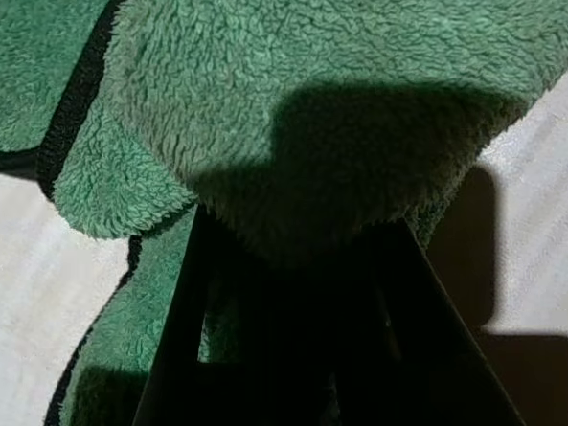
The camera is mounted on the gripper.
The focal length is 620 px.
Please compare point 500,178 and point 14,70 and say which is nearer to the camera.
point 14,70
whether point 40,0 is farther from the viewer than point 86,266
no
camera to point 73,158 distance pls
11.6 cm
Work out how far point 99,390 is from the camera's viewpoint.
11.0 cm
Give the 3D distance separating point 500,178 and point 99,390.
12.0 cm
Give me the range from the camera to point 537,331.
17.5 cm
